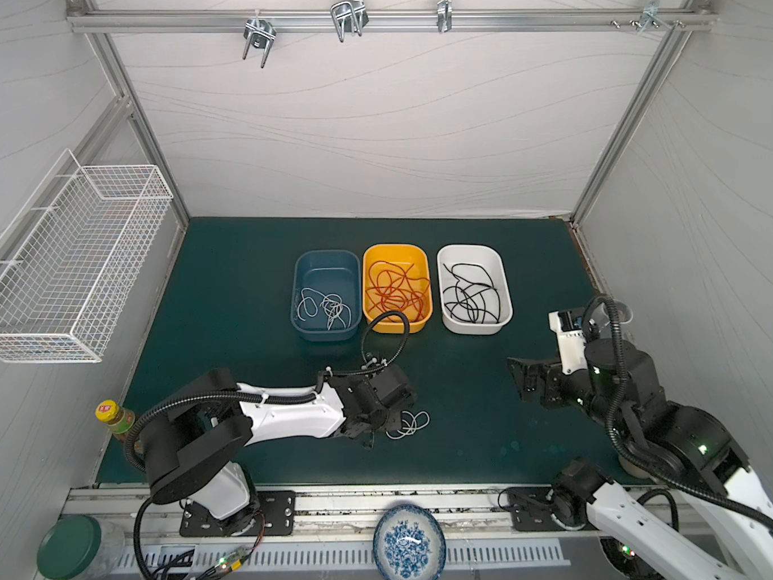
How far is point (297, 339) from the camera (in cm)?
98.1
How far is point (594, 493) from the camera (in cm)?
64.1
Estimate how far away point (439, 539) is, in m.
0.69
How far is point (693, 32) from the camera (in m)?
0.84
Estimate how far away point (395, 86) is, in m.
0.94
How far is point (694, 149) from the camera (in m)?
0.85
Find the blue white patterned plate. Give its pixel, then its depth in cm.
(409, 549), 71.0 cm
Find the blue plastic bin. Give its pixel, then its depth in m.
(327, 285), 1.082 m
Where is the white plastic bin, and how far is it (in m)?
(476, 298), 1.048 m
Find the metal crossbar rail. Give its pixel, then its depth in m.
(77, 21), 0.786 m
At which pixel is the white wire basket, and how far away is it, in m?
(53, 288), 0.686 m
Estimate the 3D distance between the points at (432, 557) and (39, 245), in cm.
82.5
